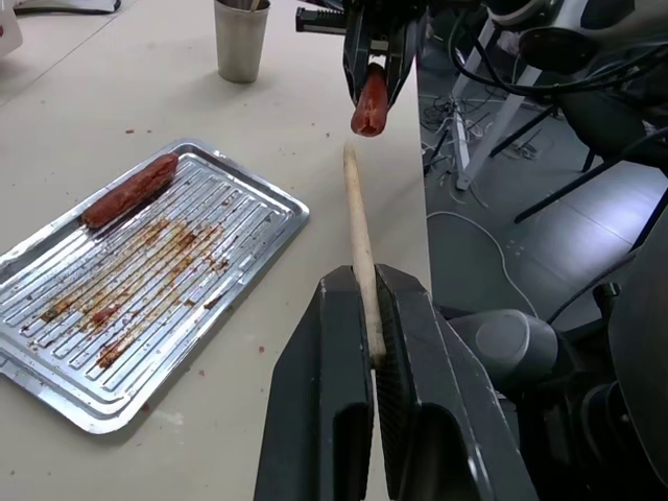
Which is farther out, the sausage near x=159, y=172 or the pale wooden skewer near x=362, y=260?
the sausage
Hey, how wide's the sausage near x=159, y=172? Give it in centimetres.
roughly 1.8 centimetres
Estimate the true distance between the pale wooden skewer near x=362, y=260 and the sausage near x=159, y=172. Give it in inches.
roughly 10.9 inches
